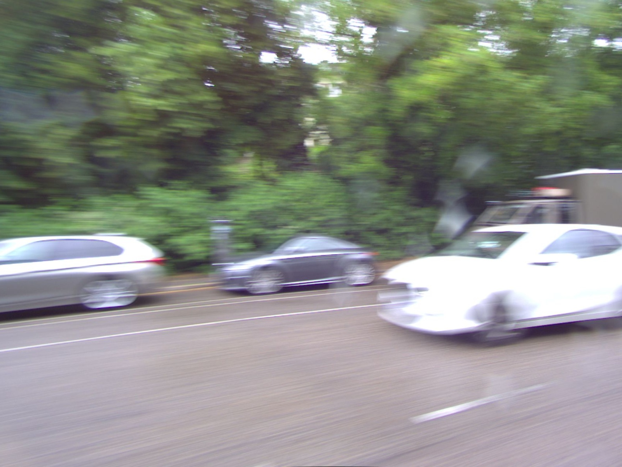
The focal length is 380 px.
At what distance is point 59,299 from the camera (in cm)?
730

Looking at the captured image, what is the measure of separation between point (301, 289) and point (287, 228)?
418 centimetres

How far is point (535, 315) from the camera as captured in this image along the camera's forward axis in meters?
5.06

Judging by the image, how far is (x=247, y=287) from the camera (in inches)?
365

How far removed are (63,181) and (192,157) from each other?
4.44 m

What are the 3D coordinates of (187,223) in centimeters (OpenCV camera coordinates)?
(-384, -30, 1234)

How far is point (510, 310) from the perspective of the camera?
4944 millimetres

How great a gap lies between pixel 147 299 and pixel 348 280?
480 cm

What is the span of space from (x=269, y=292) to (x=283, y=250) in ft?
3.48

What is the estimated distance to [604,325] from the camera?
5454mm

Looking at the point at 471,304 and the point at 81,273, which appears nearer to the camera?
the point at 471,304

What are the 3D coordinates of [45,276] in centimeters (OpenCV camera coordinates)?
(-474, 75, 719)

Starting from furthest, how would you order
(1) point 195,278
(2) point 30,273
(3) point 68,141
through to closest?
(3) point 68,141, (1) point 195,278, (2) point 30,273

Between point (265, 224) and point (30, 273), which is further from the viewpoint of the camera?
point (265, 224)

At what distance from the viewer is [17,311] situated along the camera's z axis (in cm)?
715

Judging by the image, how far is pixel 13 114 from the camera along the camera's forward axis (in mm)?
12650

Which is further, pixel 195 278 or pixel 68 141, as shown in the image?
pixel 68 141

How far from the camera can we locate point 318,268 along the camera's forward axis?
955 centimetres

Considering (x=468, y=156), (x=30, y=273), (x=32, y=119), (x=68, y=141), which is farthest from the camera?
(x=468, y=156)

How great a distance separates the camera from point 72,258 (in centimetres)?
745

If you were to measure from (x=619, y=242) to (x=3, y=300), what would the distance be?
1019 cm

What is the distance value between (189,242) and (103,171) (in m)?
7.58

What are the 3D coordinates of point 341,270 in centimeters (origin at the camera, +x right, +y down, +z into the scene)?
(79, 91, 979)
